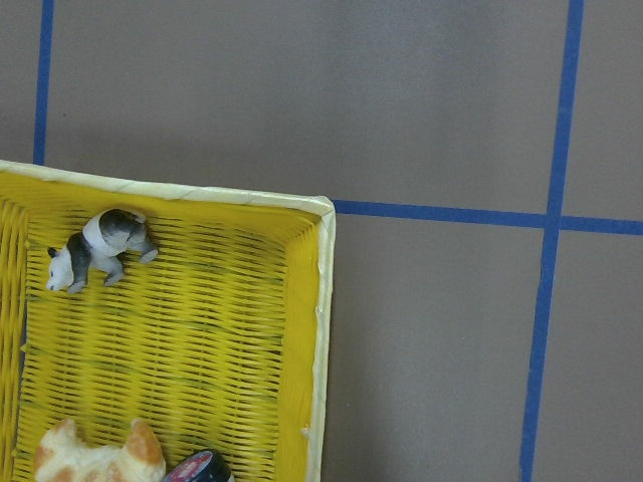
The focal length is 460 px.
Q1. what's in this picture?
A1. a yellow woven basket holding a toy panda and a couple of other items sits on a grey surface marked with blue lines.

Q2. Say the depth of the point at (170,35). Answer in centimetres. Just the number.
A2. 35.9

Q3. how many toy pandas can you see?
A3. there's just one toy panda.

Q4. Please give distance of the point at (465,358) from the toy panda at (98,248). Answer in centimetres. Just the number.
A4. 28.0

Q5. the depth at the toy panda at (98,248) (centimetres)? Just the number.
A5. 33.5

